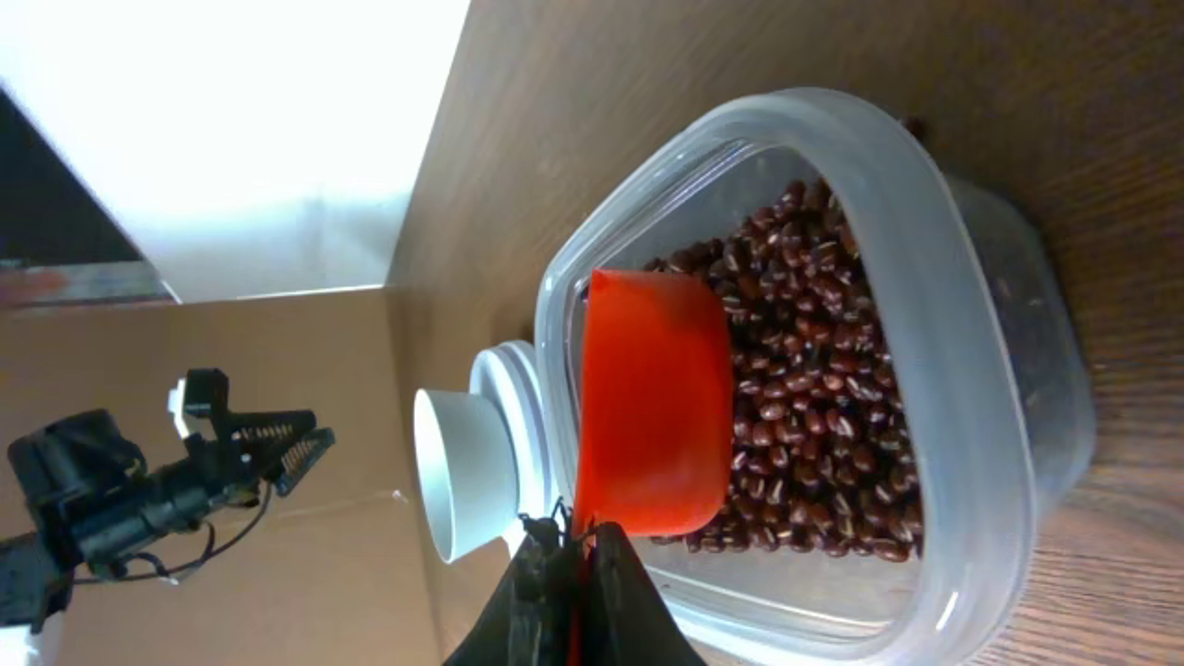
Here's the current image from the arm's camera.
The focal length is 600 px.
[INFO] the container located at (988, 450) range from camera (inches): 3
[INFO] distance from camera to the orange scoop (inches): 5
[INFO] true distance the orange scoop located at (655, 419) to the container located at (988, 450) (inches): 2
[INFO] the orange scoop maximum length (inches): 2
